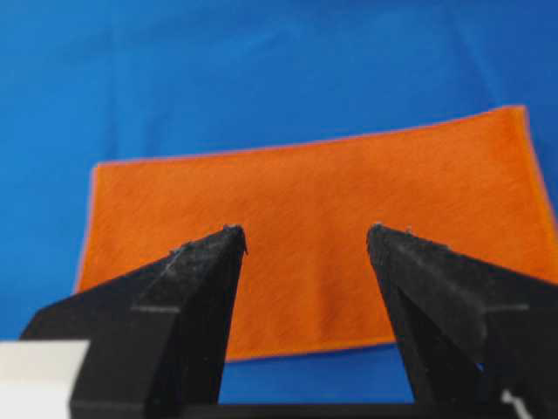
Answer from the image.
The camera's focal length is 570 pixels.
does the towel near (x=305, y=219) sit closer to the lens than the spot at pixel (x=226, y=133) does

Yes

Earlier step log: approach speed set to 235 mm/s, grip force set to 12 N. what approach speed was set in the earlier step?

The approach speed was set to 235 mm/s.

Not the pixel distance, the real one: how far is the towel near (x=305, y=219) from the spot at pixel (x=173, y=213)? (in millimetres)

The estimated distance from the spot at pixel (x=173, y=213) to the towel near (x=305, y=219) is 88 millimeters.

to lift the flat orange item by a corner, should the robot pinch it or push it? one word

Pinch

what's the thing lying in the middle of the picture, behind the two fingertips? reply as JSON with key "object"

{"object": "cloth"}

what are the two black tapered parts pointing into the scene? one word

Fingers

